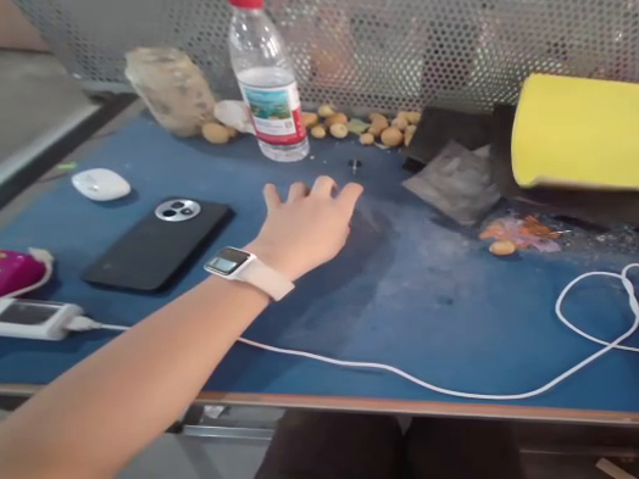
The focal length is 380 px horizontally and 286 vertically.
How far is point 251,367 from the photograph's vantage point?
329 mm

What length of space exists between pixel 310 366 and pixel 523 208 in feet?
1.178

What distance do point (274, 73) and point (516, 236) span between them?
1.202 feet

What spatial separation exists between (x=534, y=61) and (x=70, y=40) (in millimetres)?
643

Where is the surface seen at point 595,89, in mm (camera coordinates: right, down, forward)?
(349, -257, 460)

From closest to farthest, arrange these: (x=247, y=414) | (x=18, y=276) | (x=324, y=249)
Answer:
1. (x=324, y=249)
2. (x=18, y=276)
3. (x=247, y=414)

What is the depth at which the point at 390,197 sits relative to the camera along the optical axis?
1.600 ft

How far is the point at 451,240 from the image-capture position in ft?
1.384

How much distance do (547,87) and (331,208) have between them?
36.0 centimetres

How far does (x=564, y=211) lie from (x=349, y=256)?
0.290 metres

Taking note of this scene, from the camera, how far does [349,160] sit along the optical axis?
1.853 feet

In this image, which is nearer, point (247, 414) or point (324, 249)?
point (324, 249)

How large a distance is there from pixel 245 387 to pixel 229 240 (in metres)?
0.219

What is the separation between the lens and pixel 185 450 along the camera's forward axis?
995mm

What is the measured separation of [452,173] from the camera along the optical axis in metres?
0.477

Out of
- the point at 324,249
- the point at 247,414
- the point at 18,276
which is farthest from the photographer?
the point at 247,414

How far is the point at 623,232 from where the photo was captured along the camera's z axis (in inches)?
16.14

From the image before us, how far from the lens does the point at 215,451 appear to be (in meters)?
0.990

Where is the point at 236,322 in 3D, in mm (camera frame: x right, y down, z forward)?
(-66, 91, 325)

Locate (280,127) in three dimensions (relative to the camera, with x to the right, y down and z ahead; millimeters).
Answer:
(-39, -177, 525)

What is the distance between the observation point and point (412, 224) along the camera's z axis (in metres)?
0.446
